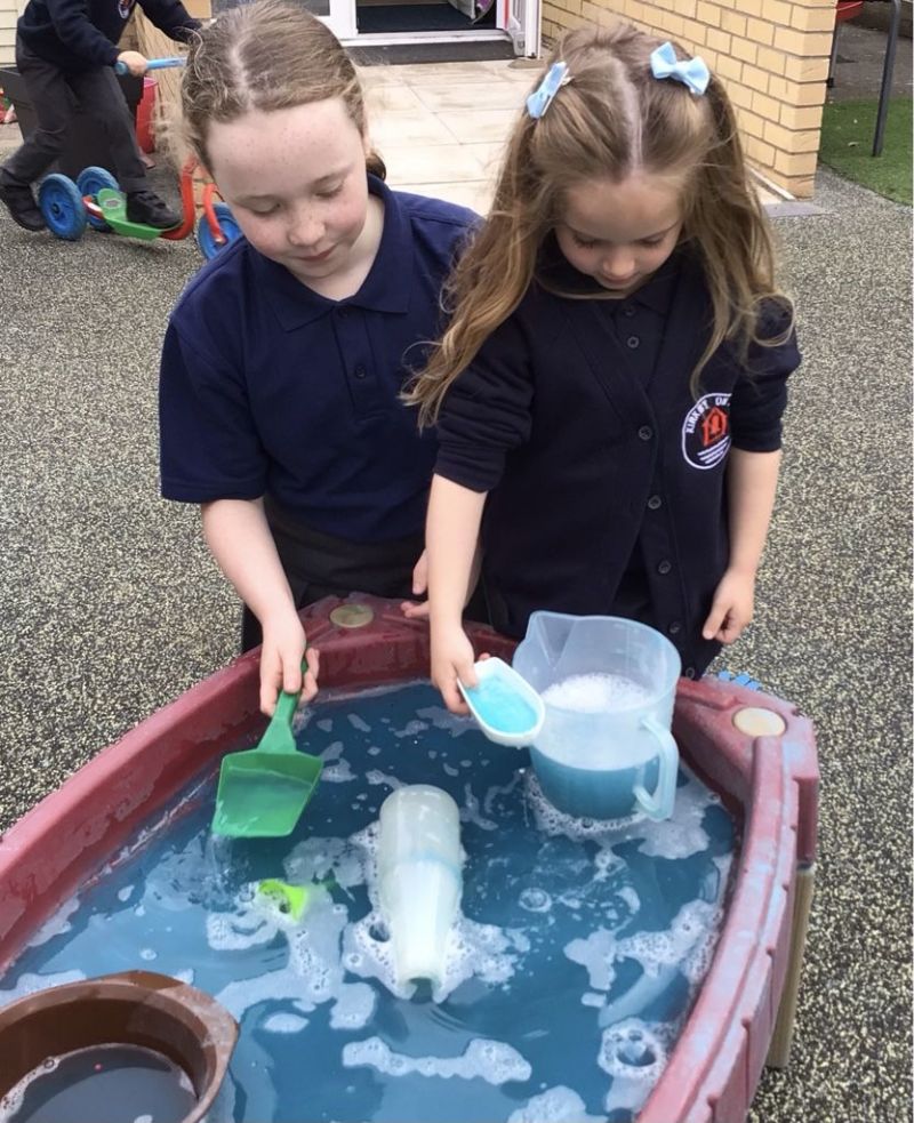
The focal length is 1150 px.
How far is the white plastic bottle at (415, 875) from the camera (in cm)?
109.2
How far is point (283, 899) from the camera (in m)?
1.104
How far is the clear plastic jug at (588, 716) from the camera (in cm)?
112.8
